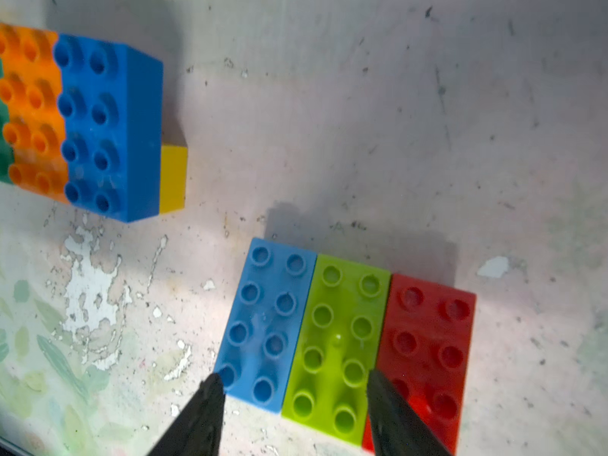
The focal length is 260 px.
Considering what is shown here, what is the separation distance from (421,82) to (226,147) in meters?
0.093

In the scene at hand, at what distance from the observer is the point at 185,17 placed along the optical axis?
0.402 ft

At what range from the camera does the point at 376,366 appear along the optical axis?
99mm

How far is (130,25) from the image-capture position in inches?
4.99

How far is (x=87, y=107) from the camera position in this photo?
0.097m

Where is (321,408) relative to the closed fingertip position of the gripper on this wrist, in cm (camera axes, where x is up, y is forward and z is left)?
(-1.2, 0.5, -1.2)

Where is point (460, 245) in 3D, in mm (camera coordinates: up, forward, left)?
(-8, 119, -70)

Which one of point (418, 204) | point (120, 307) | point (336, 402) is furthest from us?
point (120, 307)

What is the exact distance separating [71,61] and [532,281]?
201 mm

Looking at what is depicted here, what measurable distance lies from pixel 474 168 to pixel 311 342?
0.095 metres

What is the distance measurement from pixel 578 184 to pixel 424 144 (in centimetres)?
5.7

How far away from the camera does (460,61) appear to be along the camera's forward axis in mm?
105

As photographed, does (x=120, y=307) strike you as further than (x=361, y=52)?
Yes

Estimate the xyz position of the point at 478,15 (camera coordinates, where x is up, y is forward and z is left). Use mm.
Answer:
(73, 101, -64)

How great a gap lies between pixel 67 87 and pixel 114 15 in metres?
0.059

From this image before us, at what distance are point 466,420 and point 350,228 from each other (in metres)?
0.112

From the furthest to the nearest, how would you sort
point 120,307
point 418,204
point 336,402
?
1. point 120,307
2. point 418,204
3. point 336,402

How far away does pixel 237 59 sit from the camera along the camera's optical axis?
0.122 metres

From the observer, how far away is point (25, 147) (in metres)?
0.106

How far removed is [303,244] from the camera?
13.5cm

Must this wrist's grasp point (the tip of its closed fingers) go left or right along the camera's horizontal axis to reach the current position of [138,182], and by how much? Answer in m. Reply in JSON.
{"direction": "left", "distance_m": 0.067}

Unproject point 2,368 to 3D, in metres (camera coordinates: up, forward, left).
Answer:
(-0.126, 0.225, 0.291)

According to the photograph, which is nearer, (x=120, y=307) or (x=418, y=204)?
(x=418, y=204)

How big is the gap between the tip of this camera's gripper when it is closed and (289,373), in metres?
0.008

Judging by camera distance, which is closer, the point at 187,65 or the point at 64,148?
the point at 64,148

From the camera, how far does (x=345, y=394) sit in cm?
9.8

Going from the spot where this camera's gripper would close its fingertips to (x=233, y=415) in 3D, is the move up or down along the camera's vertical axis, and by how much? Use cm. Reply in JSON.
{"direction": "down", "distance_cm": 6.7}
